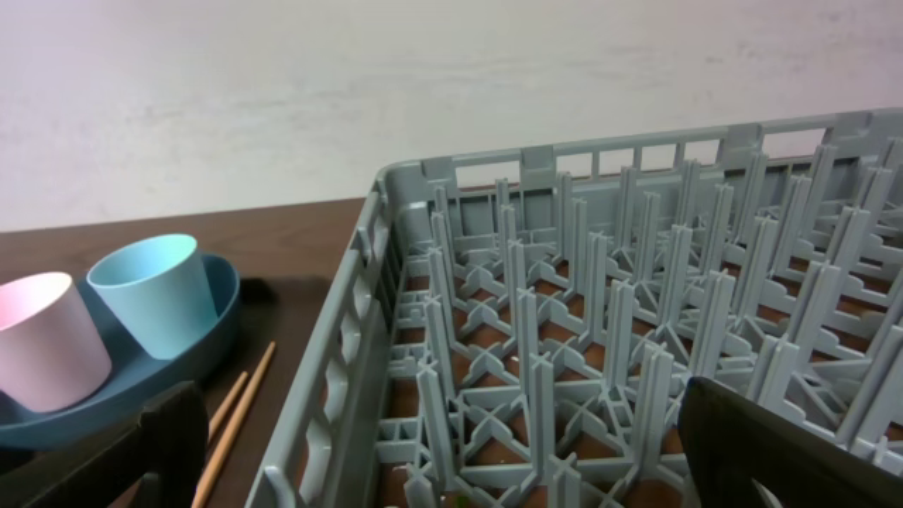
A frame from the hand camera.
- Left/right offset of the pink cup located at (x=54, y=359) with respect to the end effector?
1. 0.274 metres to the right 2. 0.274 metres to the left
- 2
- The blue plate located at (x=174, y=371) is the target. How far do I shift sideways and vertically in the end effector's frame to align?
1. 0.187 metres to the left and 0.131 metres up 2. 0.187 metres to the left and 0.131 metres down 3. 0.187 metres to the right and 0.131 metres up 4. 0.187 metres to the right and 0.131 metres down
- 2
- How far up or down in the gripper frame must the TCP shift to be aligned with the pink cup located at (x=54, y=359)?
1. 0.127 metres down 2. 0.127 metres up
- 1
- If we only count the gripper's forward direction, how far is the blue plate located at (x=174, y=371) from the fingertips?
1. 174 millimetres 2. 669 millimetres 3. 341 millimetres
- 1
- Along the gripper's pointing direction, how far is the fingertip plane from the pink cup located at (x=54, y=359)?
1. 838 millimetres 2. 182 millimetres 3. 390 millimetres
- 2
